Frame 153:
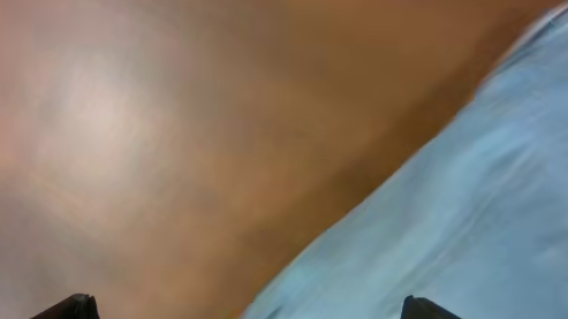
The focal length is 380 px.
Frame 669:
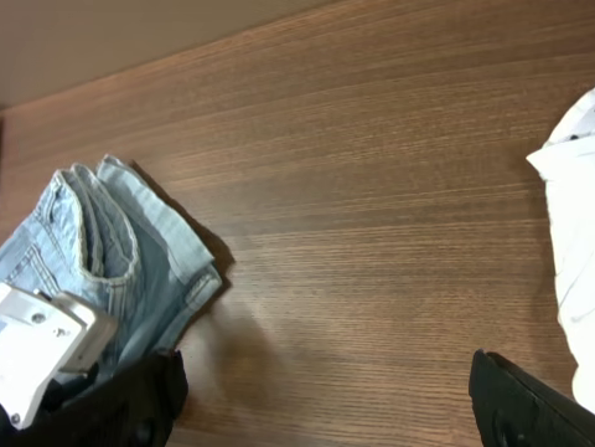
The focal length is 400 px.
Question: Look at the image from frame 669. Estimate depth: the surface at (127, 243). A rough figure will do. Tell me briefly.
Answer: About 371 millimetres.

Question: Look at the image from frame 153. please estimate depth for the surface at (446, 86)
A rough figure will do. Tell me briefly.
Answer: Depth: 244 millimetres.

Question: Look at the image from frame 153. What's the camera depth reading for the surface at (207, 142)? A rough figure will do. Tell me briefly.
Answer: 232 millimetres from the camera.

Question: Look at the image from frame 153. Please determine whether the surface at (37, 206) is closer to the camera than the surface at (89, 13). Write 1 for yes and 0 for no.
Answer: 1

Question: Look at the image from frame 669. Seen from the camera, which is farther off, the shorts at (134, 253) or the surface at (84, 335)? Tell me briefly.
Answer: The shorts at (134, 253).

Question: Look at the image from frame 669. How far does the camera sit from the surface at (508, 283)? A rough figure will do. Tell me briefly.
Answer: Depth: 251 millimetres.

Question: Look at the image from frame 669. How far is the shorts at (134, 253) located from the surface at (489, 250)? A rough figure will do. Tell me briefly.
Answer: Straight line: 287 millimetres.

